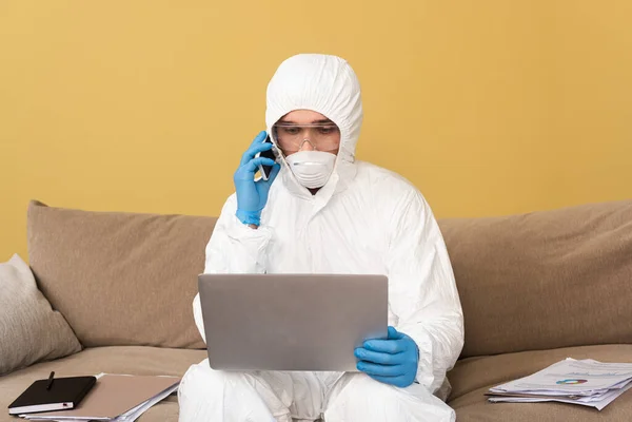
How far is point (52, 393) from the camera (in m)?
2.260
